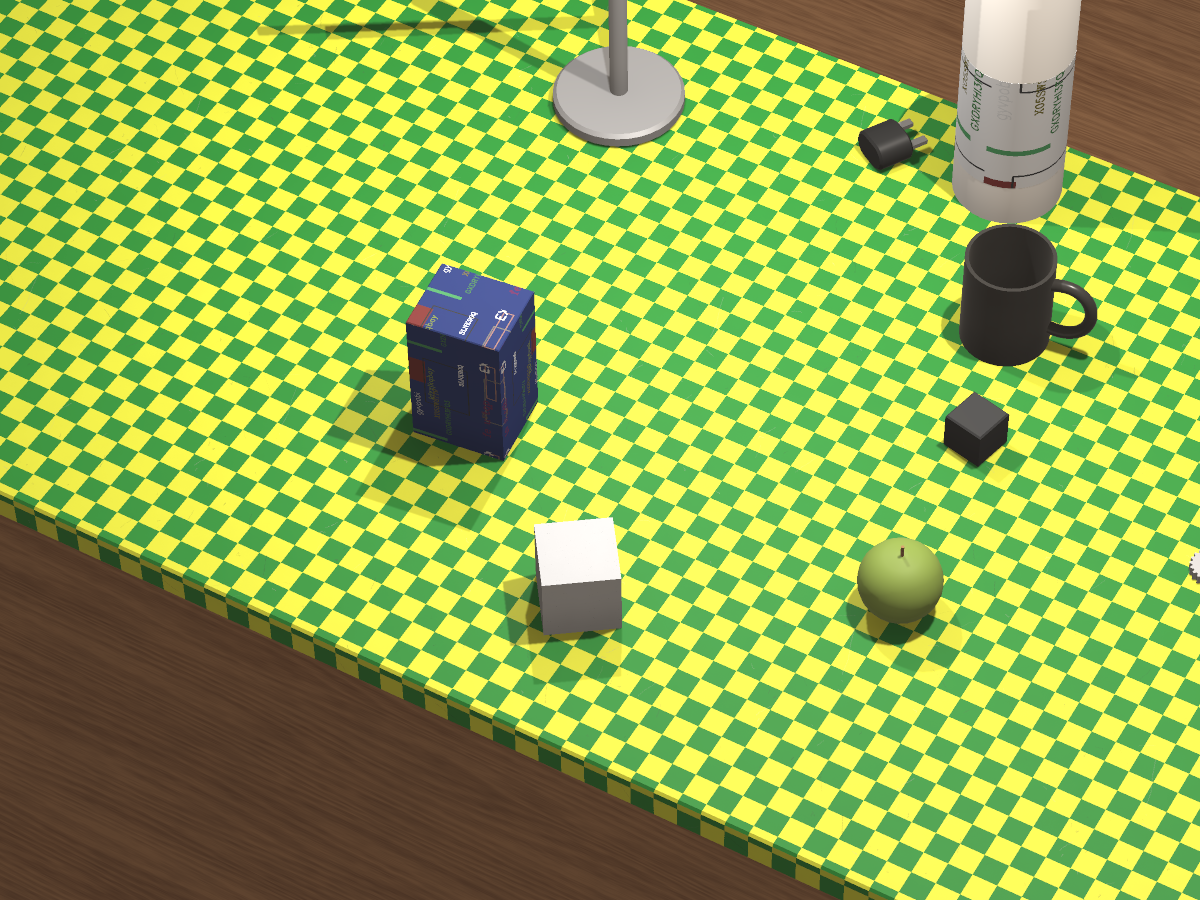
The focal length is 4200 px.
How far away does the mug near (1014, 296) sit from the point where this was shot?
3.17 m

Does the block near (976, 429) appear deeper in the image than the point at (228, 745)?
nope

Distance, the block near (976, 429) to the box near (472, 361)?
0.38 m

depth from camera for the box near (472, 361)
3.10 m

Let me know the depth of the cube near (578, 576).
3.03 m

